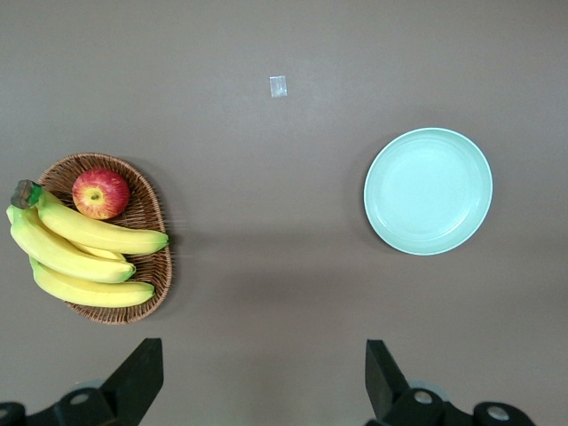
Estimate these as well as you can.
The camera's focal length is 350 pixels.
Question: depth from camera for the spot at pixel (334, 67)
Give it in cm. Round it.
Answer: 51 centimeters.

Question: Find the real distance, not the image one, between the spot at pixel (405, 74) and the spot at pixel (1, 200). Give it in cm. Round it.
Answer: 67 centimeters.

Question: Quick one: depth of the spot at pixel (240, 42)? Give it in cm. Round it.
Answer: 51 centimeters.

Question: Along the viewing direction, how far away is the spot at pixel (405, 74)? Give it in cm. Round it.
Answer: 51 centimeters.

